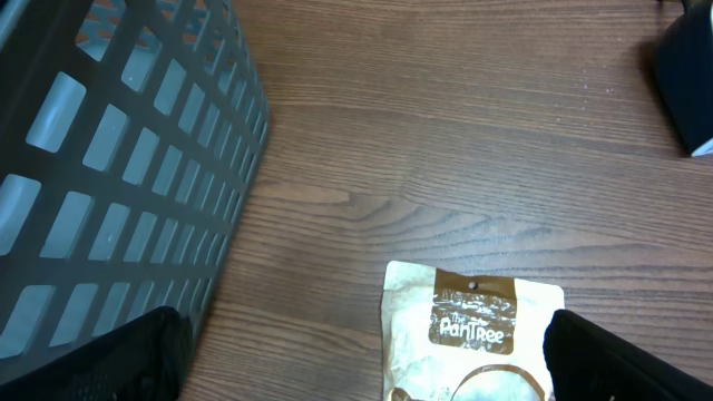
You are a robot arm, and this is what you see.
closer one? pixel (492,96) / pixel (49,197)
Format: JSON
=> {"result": "pixel (49,197)"}
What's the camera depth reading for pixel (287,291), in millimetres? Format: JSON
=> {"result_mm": 334}
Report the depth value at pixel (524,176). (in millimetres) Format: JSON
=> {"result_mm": 341}
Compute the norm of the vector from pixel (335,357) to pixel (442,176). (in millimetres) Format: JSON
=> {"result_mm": 192}
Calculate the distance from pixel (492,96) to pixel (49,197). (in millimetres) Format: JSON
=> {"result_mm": 354}
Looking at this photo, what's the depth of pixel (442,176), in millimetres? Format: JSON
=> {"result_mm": 347}
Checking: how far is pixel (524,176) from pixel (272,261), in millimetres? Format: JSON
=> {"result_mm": 251}
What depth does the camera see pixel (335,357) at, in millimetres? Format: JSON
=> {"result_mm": 318}
